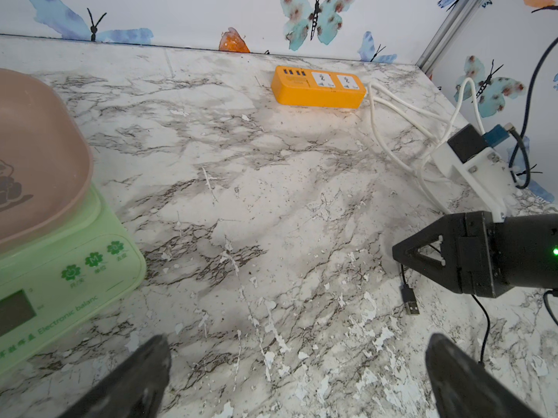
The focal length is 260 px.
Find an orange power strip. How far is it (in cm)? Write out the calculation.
Location: (301, 86)
Edge pixels: (316, 106), (320, 70)
Size in the image = √((320 - 316)² + (106 - 70)²) = 36 px
Actual size ≈ 5.7 cm
Distance from the camera = focal length · actual size / size in the image = 260 · 5.7 / 36 = 41.2 cm
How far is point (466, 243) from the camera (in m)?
0.216
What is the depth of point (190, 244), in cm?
24.6
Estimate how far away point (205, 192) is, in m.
0.280
